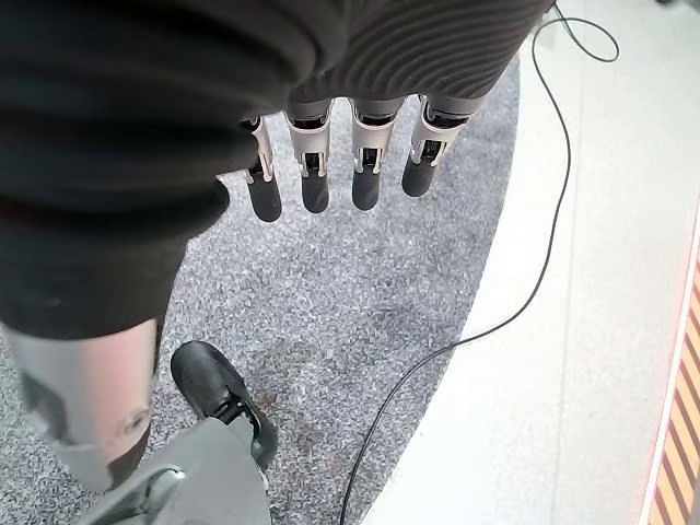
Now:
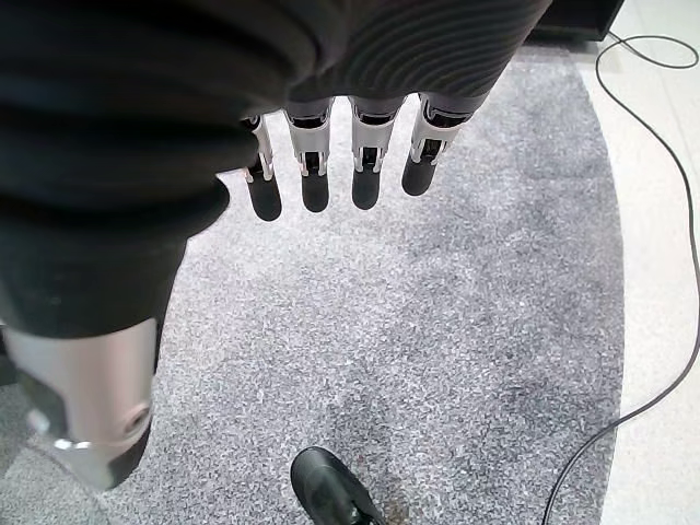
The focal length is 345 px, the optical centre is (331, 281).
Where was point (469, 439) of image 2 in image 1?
[340, 345]
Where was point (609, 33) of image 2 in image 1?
[555, 6]
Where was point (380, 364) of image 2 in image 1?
[275, 277]
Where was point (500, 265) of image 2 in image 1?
[401, 206]
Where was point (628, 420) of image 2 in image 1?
[465, 343]
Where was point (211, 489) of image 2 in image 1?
hidden
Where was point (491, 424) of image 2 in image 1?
[360, 336]
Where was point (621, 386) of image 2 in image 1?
[467, 318]
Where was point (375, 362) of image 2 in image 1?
[271, 275]
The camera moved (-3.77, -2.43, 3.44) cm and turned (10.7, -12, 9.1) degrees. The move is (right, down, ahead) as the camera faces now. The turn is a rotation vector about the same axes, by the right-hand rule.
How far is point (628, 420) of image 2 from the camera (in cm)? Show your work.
Same point in image 1: (465, 343)
Lens distortion: small
Corrected for the turn = (465, 343) rotated by (-10.7, 12, -9.1) degrees = (582, 392)
Disparity in x = 582 − 628 = -46 px
Pixels from centre = 582 − 331 = 251 px
Depth = (focal length × move right − pixels from centre × move ahead) / disparity = (345 × (-3.77) − 251 × 3.44) / (-46) = (-1300.65 − 863.44) / (-46) = -2164.09 / (-46) = 47.0 cm
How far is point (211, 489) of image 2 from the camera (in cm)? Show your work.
Same point in image 1: hidden, so can't triangulate
Estimated depth ≈ 46.7 cm
